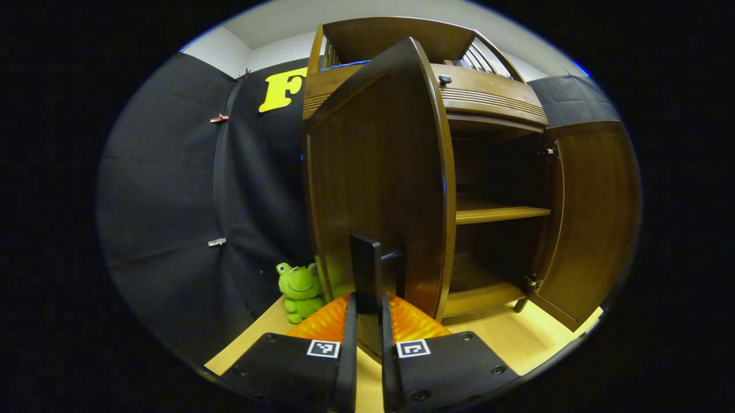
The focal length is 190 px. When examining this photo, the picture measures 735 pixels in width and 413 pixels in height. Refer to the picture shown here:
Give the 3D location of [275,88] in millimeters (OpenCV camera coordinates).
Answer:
(-486, -743, 679)

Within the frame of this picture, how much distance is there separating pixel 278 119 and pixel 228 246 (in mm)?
781

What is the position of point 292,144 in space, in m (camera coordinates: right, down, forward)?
(-0.337, -0.337, 0.735)

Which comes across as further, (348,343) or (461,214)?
(461,214)

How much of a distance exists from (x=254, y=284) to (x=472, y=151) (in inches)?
51.62

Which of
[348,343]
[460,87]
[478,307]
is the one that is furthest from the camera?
[478,307]

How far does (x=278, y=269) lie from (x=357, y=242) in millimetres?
499

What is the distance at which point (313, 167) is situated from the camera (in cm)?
31.4

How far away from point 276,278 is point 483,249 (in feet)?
3.46

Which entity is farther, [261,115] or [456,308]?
[261,115]

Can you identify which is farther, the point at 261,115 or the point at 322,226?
the point at 261,115

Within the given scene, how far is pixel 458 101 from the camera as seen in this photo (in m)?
0.26

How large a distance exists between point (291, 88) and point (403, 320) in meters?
1.07

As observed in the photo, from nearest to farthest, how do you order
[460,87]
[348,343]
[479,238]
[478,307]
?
[348,343]
[460,87]
[478,307]
[479,238]

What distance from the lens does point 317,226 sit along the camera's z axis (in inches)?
13.11

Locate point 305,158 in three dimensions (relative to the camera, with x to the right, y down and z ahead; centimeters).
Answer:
(-11.9, -11.4, 32.6)

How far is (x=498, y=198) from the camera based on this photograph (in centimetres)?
49.8

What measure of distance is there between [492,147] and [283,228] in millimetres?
989

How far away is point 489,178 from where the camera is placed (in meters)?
0.58

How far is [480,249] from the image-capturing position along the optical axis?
2.128 ft

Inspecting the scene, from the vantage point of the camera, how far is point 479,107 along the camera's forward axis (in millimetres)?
256

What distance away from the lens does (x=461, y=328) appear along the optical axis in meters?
0.38

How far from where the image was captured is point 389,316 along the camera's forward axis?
3.64 inches
